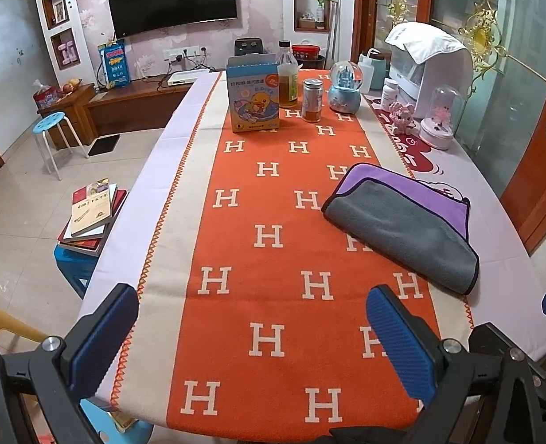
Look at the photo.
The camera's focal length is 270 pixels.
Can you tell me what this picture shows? A gripper's two dark jaws reach over a long table with an orange runner patterned with white H letters, a folded grey and purple mat, and a cluster of containers at the far end of a room.
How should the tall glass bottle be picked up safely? Grip it firmly and keep it upright.
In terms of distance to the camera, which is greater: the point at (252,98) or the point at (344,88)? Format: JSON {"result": "point at (344,88)"}
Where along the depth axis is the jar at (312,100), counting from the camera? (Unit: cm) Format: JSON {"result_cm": 65.2}
